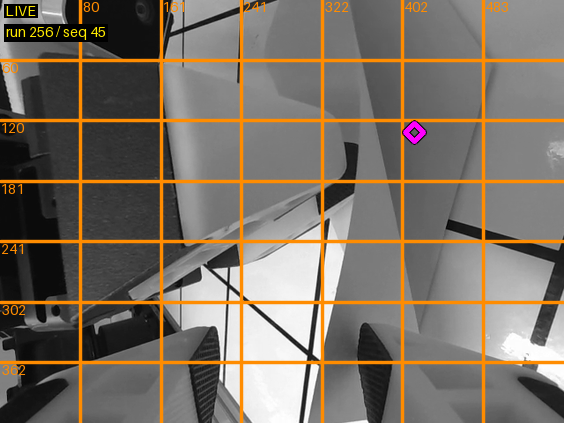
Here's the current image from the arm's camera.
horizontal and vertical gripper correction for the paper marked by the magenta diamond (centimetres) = 5.1 right and 4.0 up
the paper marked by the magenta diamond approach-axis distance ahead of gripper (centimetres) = 7.1
